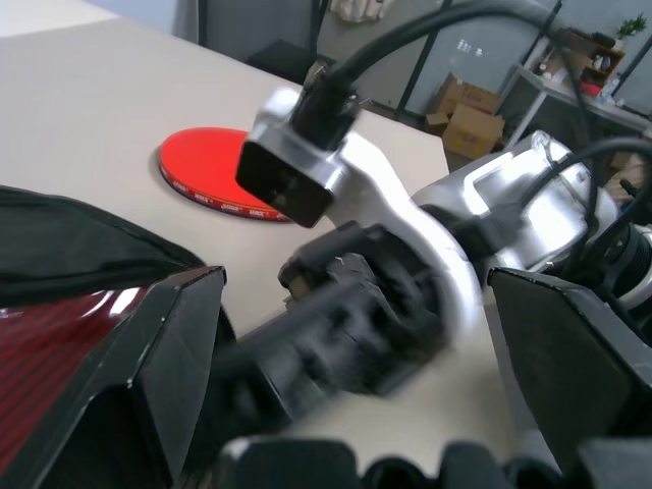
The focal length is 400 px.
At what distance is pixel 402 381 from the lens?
5.14 inches

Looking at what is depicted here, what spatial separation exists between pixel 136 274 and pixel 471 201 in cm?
19.0

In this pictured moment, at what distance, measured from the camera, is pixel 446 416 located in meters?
0.26

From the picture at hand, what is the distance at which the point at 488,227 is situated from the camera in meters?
0.16

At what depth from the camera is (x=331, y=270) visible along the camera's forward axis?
0.14 metres

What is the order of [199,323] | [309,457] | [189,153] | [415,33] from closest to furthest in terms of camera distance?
[309,457]
[199,323]
[415,33]
[189,153]

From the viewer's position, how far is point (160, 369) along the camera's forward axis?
0.212 ft

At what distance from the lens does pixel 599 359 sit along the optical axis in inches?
2.59

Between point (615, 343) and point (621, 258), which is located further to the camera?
point (621, 258)

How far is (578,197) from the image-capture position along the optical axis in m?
0.19

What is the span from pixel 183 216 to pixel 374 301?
0.811 feet

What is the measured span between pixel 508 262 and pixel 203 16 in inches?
45.11

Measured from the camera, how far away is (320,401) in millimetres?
113

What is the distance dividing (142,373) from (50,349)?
0.584 feet

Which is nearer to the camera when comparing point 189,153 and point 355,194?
point 355,194

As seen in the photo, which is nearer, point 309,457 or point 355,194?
point 309,457

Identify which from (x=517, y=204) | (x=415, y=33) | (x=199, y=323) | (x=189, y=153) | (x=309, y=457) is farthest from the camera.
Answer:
(x=189, y=153)

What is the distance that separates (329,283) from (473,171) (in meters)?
0.10

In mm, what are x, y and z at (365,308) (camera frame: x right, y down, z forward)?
(12, 19, 123)

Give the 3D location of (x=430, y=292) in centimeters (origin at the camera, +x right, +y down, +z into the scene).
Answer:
(3.6, 1.6, 13.7)

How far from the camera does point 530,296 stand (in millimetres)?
88

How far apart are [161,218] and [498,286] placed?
279 mm

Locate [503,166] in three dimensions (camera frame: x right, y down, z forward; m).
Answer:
(0.087, -0.039, 0.195)
